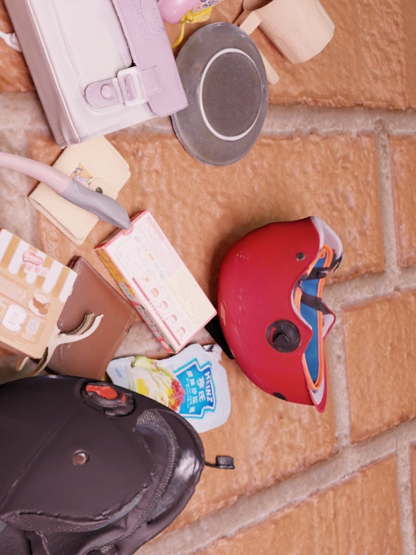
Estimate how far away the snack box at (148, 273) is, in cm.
82.8
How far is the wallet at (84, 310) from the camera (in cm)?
77.3
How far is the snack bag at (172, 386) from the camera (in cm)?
85.4
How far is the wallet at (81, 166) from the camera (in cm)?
78.0
